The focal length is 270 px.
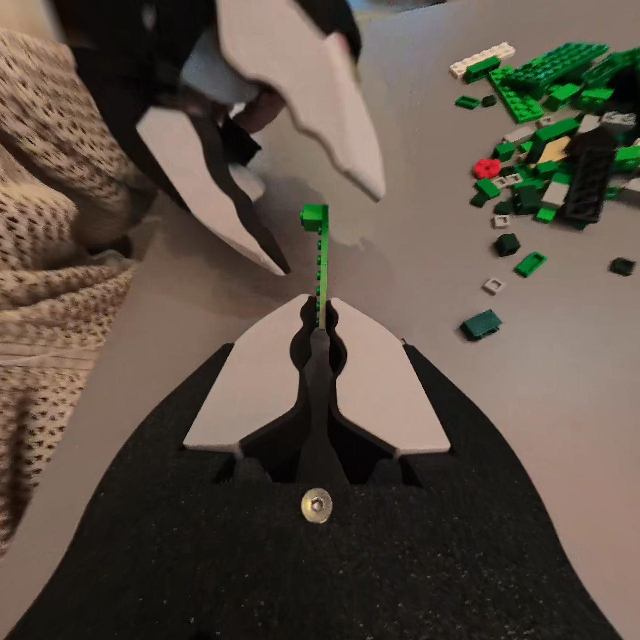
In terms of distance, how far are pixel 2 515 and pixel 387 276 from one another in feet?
0.984

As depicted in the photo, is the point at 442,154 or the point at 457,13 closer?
the point at 442,154

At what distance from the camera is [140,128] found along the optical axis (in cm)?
12.1

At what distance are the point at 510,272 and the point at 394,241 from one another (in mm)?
70

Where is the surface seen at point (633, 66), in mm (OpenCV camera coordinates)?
(202, -163, 173)

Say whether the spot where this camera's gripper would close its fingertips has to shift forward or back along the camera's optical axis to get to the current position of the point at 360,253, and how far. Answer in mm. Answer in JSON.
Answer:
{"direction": "forward", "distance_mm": 40}

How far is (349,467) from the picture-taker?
13.5 cm

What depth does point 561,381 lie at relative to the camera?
13.0 cm

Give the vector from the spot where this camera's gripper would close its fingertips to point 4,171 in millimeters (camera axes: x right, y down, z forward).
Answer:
(-200, -84, 27)

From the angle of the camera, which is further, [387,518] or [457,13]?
[457,13]

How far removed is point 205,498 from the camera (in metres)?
0.050

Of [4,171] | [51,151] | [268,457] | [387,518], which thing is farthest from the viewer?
[51,151]

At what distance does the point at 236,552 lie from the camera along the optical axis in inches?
1.72

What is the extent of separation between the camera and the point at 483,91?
217 millimetres

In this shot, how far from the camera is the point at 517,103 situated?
0.652 ft

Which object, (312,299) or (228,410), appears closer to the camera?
(228,410)

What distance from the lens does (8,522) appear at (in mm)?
183

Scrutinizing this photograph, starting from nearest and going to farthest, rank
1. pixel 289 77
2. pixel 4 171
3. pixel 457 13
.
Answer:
pixel 289 77, pixel 4 171, pixel 457 13

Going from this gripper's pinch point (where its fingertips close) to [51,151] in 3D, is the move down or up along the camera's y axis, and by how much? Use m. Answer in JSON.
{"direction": "up", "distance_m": 0.114}

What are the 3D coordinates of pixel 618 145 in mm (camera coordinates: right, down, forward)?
(186, -109, 167)

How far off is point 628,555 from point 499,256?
0.464ft

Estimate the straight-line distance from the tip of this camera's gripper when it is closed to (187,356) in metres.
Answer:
0.105

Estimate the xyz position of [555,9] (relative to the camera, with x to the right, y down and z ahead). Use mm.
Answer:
(206, -271, 235)

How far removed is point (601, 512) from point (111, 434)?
25.6 centimetres

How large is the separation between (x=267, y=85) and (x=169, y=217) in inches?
7.16

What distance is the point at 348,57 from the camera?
0.094 meters

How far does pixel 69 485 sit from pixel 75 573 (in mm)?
176
